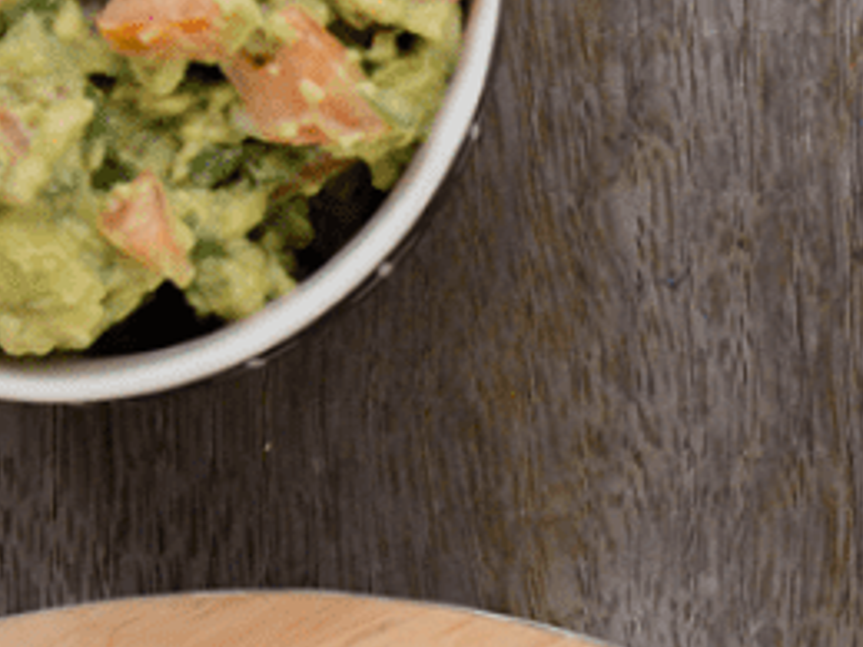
> How far away from the viewer does the diced tomato piece at (x=307, y=87) sit? No need to be exact.
0.35 m
> How far away from the viewer does the point at (x=645, y=585) sit? No need to be exact.
0.45 m
> How far away from the viewer does the point at (x=38, y=124) sit? No need to be exact.
0.34 m
> How far away from the viewer does the point at (x=91, y=137) sit? No need to be exact.
0.35 m
